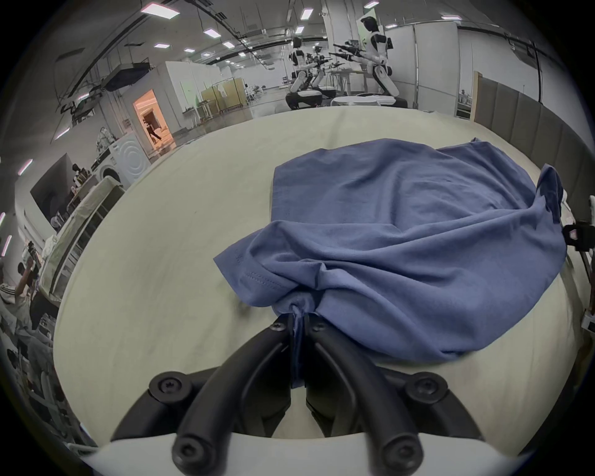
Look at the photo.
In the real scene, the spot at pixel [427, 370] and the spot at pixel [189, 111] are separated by 7423 mm, point to point.
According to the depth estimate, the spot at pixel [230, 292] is 147 mm from the camera.
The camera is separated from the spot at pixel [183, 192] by 312 mm.
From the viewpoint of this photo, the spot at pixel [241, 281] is 130 mm away.
